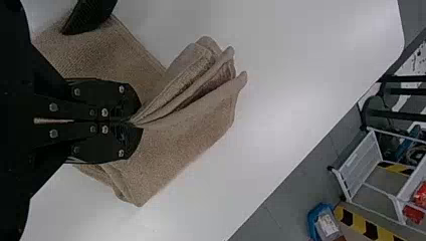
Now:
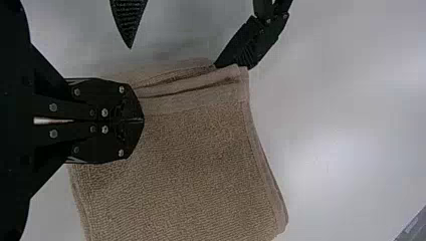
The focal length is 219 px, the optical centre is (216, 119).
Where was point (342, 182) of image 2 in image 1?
[270, 108]
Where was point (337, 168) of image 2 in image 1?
[266, 97]
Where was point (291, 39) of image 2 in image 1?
out of view
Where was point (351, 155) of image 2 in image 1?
[277, 87]
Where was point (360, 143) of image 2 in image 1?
[284, 77]
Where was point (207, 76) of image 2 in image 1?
moved
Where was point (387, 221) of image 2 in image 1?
[306, 137]
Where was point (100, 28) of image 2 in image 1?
out of view
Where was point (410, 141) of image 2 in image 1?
[325, 75]
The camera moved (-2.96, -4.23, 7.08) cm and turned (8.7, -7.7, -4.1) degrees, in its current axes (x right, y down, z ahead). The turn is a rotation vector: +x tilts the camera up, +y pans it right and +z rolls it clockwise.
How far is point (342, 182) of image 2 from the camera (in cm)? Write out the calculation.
Same point in image 1: (270, 108)
Lens distortion: small
With the camera's turn undone = (270, 108) rotated by (-8.7, 7.7, 4.1) degrees = (302, 147)
Disparity in x = 302 − 342 = -40 px
Pixels from centre = 302 − 216 = 86 px
Depth = (focal length × move right − pixels from centre × move ahead) / disparity = (219 × (-2.96) − 86 × 7.08) / (-40) = (-648.24 − 608.88) / (-40) = -1257.12 / (-40) = 31.4 cm
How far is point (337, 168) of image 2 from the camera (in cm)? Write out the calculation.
Same point in image 1: (266, 97)
Lens distortion: small
With the camera's turn undone = (266, 97) rotated by (-8.7, 7.7, 4.1) degrees = (298, 135)
Disparity in x = 298 − 337 = -39 px
Pixels from centre = 298 − 216 = 82 px
Depth = (focal length × move right − pixels from centre × move ahead) / disparity = (219 × (-2.96) − 82 × 7.08) / (-39) = (-648.24 − 580.56) / (-39) = -1228.8 / (-39) = 31.5 cm
